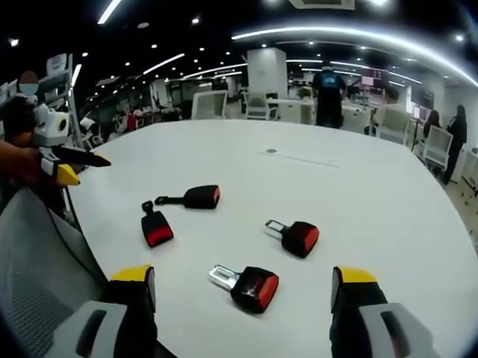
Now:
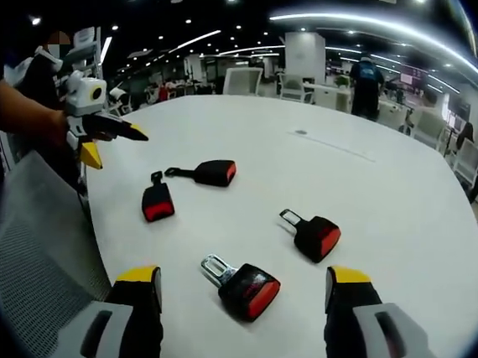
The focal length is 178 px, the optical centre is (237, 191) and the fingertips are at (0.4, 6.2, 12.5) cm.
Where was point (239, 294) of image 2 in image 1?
[248, 292]
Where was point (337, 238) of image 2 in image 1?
[317, 236]
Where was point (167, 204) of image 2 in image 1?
[166, 229]
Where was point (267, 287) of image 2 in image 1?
[269, 281]
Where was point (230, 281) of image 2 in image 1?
[237, 283]
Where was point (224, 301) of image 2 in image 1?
[236, 300]
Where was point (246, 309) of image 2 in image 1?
[256, 303]
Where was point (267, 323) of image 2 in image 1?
[275, 312]
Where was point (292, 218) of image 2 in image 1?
[276, 226]
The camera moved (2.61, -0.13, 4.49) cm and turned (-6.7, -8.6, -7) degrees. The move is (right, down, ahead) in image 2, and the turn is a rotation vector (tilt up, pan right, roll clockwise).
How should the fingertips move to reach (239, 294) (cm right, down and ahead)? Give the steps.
Same point in image 1: (248, 292)
Lens distortion: noticeable, but triangulation still works here
Corrected for the turn = (248, 292) rotated by (6.7, 8.6, 7) degrees = (263, 270)
Disparity in x = 263 − 239 = 24 px
Pixels from centre = 263 − 237 = 26 px
Depth = (focal length × move right − pixels from centre × move ahead) ÷ disparity = (178 × 2.61 − 26 × 4.49) ÷ 24 = (464.58 − 116.74) ÷ 24 = 347.84 ÷ 24 = 14.5 cm
Right of the camera ≈ 0.2 cm
Down from the camera ≈ 9.7 cm
From the fingertips = (right, down, depth) − fingertips = (0.2, 9.7, 14.5) − (0.4, 6.2, 12.5) = (-0.2, 3.5, 2.0) cm
Is that point where the fingertips would close? no
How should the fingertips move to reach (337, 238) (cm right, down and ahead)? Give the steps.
Same point in image 1: (317, 236)
Lens distortion: too large to triangulate
Depth ≈ 19.4 cm
Right of the camera ≈ 12.7 cm
Down from the camera ≈ 6.0 cm
From the fingertips = (right, down, depth) − fingertips = (12.7, 6.0, 19.4) − (0.4, 6.2, 12.5) = (12.3, -0.2, 6.9) cm
Is that point where the fingertips would close? no
